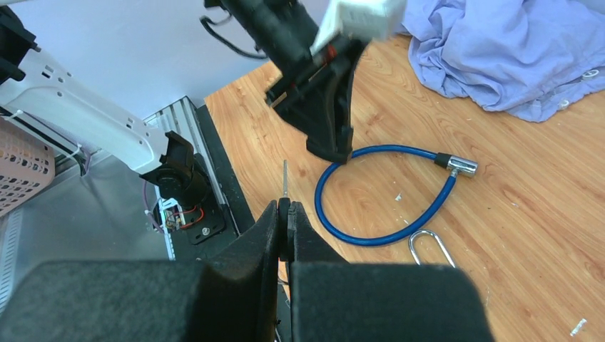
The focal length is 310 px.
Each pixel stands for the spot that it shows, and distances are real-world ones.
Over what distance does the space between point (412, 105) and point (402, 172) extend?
14.7 centimetres

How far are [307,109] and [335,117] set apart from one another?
1.53 inches

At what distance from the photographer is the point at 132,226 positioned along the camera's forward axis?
0.608 m

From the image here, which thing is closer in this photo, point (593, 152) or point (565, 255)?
point (565, 255)

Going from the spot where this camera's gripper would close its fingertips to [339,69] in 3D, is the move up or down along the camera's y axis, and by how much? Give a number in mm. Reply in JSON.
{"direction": "up", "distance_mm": 108}

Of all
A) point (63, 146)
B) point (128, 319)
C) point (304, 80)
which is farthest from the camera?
point (63, 146)

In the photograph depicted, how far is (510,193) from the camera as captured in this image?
0.445 m

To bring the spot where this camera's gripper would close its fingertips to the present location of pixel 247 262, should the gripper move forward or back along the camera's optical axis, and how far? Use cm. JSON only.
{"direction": "back", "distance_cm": 7.3}

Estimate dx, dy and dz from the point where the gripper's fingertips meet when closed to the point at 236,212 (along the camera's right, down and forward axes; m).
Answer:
(-0.111, 0.061, 0.419)

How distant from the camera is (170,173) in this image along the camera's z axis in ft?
1.580

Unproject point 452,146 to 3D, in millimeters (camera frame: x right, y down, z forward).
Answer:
(255, -38, 509)

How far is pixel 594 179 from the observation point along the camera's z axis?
0.424m

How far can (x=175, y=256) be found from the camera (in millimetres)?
543

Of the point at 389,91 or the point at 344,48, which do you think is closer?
the point at 344,48

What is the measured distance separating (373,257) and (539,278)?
0.674 ft

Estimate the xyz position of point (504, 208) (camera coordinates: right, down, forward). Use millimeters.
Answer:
(294, 56, 436)

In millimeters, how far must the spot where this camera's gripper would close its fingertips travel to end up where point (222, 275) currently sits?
107

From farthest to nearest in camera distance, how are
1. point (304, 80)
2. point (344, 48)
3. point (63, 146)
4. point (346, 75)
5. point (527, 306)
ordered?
point (63, 146), point (527, 306), point (346, 75), point (304, 80), point (344, 48)

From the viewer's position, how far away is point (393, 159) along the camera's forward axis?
527mm

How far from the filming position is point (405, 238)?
1.486 feet

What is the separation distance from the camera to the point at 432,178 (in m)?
0.490

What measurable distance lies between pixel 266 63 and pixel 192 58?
6.88 inches

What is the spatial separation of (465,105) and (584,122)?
0.167 metres

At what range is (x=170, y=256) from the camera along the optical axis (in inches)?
21.57

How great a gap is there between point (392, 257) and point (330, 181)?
164 mm

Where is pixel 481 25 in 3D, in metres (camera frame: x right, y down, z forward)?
(0.299, -0.237, 0.501)

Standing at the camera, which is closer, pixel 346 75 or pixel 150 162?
pixel 346 75
